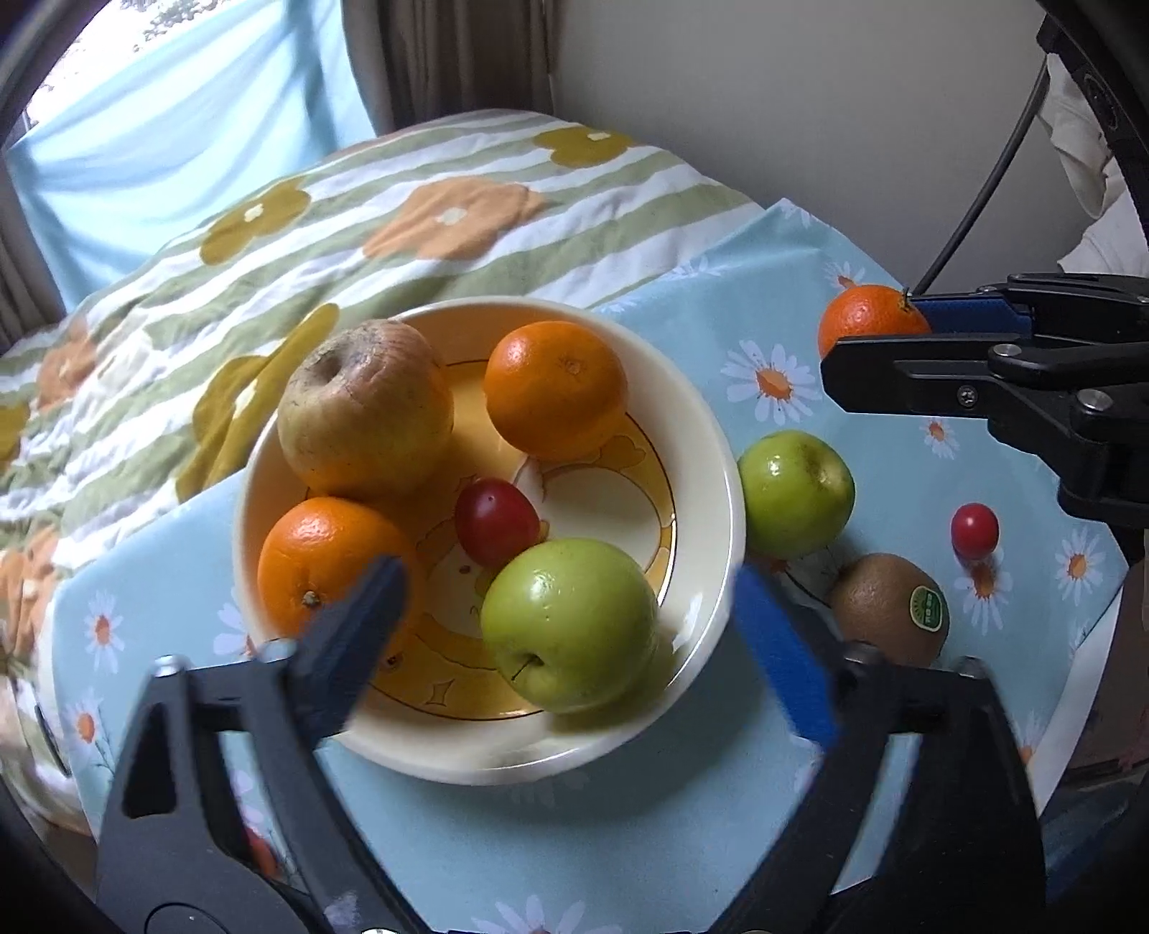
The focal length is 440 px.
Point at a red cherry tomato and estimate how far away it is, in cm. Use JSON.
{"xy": [495, 521], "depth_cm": 15.0}
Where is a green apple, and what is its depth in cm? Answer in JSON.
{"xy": [571, 625], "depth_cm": 10.3}
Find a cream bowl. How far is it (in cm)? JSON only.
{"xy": [706, 445], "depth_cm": 16.7}
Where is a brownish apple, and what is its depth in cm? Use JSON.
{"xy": [362, 409], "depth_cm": 13.0}
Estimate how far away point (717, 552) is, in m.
0.15
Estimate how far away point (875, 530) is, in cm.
18.0
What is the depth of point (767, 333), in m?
0.25
